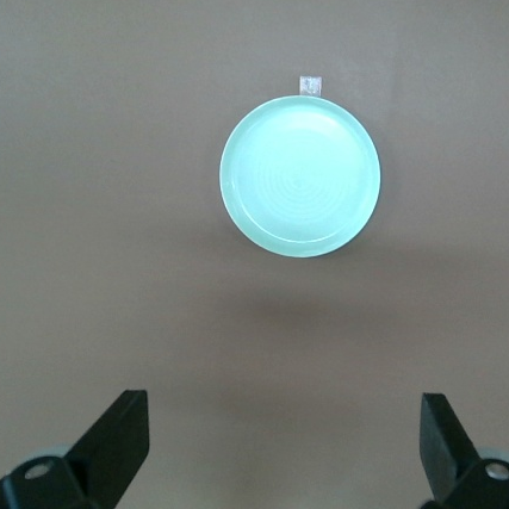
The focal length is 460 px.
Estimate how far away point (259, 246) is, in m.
0.563
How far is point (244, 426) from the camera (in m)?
0.605
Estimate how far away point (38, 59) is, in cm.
53.7
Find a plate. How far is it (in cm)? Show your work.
Position in the image: (299, 160)
Edge pixels: (299, 95), (299, 256)
Apparent size = 256 − 95 = 161 px
Real size ≈ 18.7 cm
Distance from the camera = focal length × real size / apparent size = 460 × 18.7 / 161 = 53.4 cm
